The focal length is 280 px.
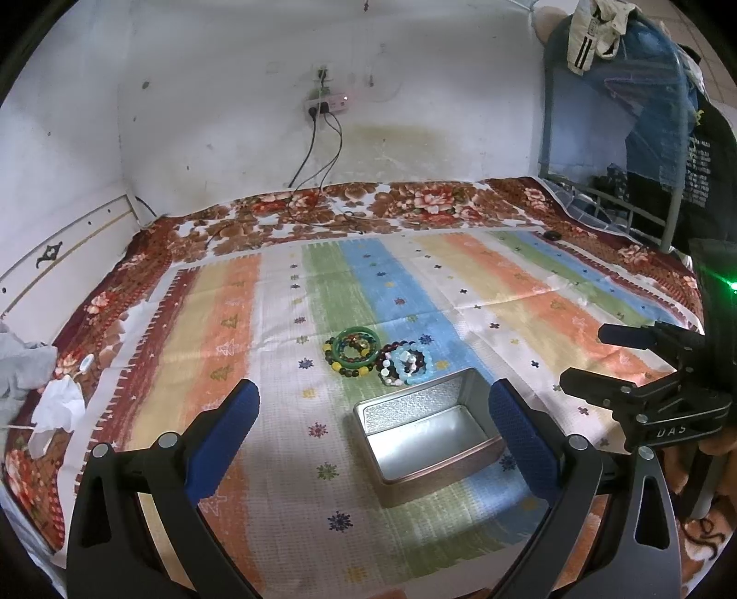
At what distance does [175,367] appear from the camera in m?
0.379

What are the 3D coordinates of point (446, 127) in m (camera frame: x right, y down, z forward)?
(0.345, -0.836, 1.117)

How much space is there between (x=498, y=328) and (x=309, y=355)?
0.326 metres

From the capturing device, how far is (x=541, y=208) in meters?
1.132

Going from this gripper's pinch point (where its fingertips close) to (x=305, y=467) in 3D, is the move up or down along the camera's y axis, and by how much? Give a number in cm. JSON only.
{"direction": "down", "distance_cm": 13.9}

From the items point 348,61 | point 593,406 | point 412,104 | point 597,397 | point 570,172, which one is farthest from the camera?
point 570,172

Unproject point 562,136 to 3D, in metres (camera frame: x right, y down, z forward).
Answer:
(1.098, -0.980, 1.157)

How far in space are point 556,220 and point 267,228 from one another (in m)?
1.217

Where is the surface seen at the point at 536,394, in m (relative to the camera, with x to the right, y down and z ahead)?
(0.228, 0.125, 0.334)

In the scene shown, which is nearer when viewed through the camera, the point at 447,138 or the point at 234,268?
the point at 234,268

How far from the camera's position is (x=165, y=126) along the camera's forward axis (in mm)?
805

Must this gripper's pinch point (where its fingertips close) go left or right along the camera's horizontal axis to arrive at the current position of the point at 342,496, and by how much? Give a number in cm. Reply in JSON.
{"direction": "left", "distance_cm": 3.1}

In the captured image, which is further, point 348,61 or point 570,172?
point 570,172

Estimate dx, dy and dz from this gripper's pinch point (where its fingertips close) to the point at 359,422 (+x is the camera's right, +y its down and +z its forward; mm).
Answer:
(-13, 76, 119)

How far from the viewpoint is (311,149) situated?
3.482ft

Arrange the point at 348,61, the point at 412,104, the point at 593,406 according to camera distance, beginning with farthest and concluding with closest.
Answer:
1. the point at 412,104
2. the point at 348,61
3. the point at 593,406

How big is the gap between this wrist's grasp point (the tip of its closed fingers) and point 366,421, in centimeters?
16.9

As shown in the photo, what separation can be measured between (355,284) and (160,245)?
2.633ft

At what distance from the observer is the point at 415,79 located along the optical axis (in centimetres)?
96.5

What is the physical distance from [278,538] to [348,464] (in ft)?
0.372

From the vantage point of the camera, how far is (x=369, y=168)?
3.818ft

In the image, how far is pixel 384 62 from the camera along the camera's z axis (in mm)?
899

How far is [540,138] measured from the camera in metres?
1.211

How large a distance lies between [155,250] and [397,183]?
1.023 m

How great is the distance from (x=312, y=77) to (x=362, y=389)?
3.951 feet

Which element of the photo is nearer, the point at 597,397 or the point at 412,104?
the point at 597,397

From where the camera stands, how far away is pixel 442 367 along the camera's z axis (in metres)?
0.398
